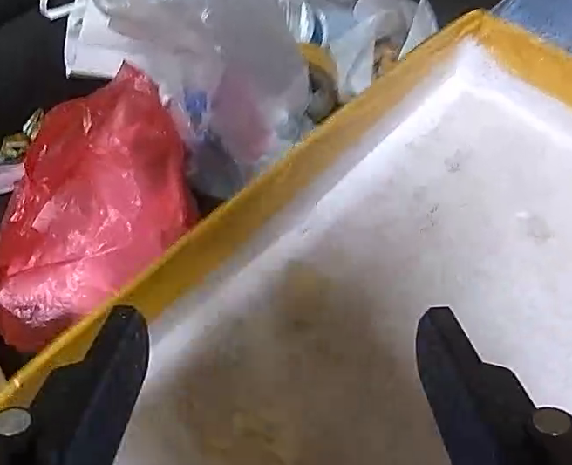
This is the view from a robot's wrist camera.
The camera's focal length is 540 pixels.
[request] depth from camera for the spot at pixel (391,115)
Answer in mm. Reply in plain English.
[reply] The estimated depth of the spot at pixel (391,115) from the camera is 235 millimetres.
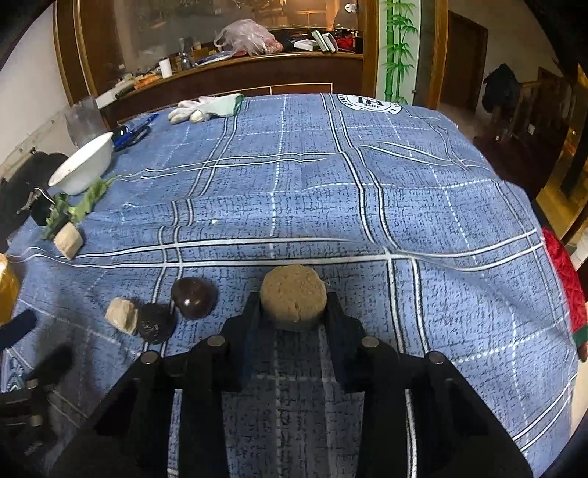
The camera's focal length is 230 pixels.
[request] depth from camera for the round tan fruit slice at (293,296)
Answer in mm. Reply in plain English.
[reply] The estimated depth of the round tan fruit slice at (293,296) from the camera is 103 millimetres.
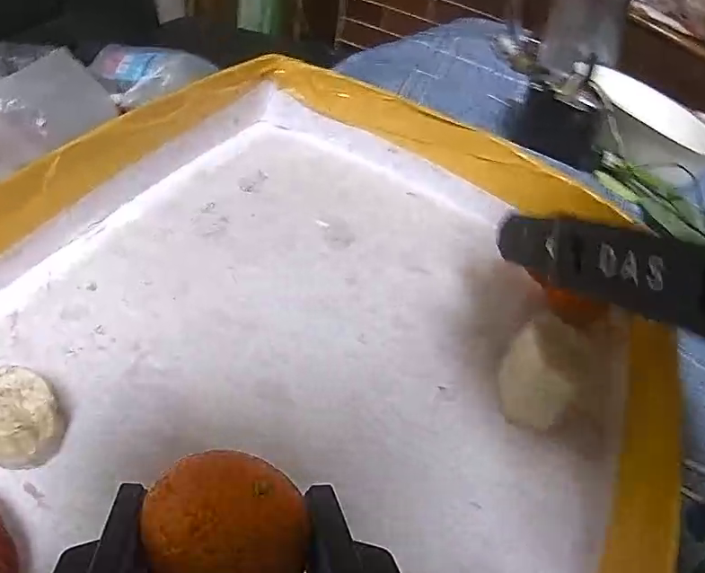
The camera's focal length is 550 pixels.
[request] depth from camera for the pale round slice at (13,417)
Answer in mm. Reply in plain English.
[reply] The estimated depth of the pale round slice at (13,417) from the camera is 123 millimetres.
